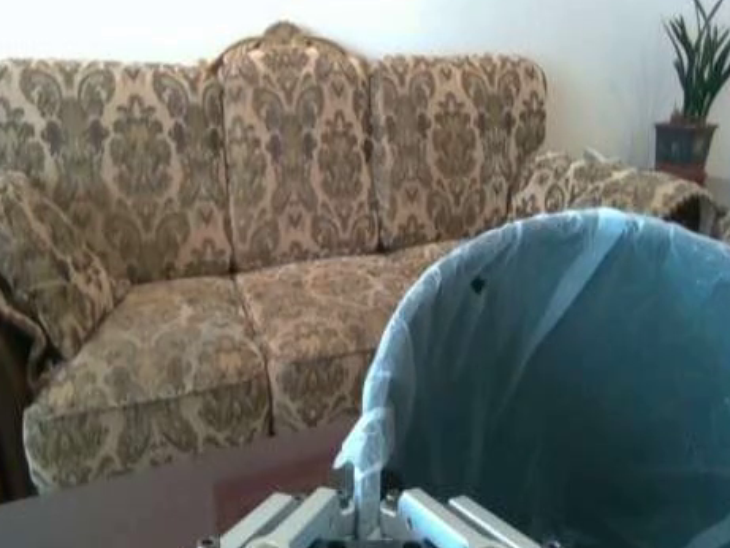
[INFO] sensor-to-spot at (170, 442) distance (m): 1.13
[INFO] depth at the spot at (35, 395) (m): 1.09
[INFO] the spot at (377, 37) distance from lens (m): 2.17
